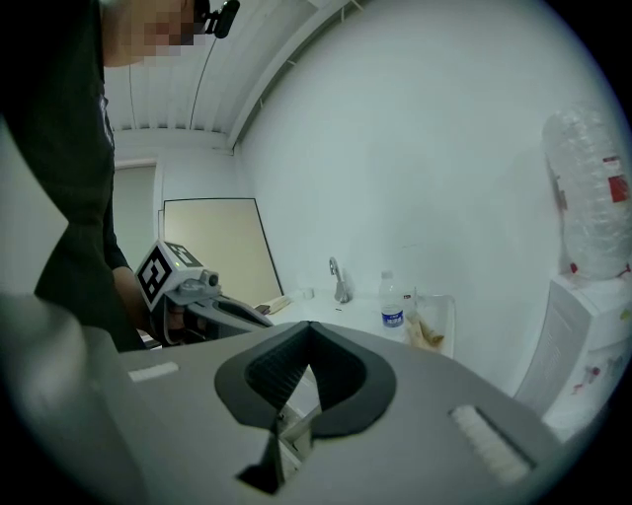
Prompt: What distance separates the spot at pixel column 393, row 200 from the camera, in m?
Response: 0.587 m

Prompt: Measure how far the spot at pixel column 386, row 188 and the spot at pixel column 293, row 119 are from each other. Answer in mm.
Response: 945 mm

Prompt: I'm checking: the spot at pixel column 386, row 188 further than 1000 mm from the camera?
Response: no

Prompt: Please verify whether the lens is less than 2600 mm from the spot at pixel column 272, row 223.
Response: yes

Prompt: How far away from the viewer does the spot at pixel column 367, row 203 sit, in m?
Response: 0.677 m

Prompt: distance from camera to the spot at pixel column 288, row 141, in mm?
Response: 1016 mm

